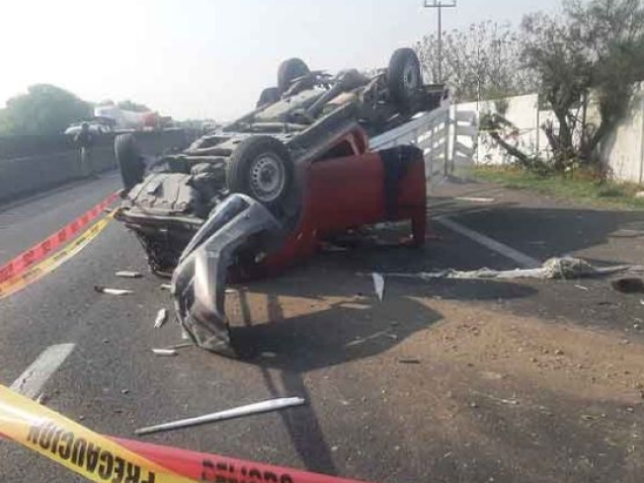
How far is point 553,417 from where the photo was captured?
4.10m

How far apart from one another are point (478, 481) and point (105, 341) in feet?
11.3

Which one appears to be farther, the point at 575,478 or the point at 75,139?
the point at 75,139

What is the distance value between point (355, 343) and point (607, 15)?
13727mm

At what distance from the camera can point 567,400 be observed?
432 centimetres

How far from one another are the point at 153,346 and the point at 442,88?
27.4 feet

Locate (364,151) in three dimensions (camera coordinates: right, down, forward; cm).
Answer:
(56, -117, 976)

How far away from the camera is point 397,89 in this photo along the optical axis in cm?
1115

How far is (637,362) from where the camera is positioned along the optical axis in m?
4.93

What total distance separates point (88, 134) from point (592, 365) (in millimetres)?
25318

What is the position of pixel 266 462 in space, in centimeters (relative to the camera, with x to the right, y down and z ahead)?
(-27, 108, 366)

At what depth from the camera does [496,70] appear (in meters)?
31.9

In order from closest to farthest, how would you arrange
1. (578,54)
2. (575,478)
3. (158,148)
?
(575,478) → (578,54) → (158,148)

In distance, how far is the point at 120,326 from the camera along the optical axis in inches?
249

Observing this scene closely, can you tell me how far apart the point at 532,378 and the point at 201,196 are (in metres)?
4.03

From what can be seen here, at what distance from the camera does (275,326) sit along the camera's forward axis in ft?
20.1

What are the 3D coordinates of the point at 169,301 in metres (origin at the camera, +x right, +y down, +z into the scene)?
(-1.44, 0.57, 7.12)

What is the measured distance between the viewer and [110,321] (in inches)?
255

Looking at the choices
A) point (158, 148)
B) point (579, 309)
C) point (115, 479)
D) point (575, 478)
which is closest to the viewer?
point (115, 479)

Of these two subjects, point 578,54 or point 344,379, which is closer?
point 344,379

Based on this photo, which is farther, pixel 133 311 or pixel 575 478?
pixel 133 311

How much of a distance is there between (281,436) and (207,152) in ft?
16.6

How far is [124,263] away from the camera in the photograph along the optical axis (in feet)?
30.3
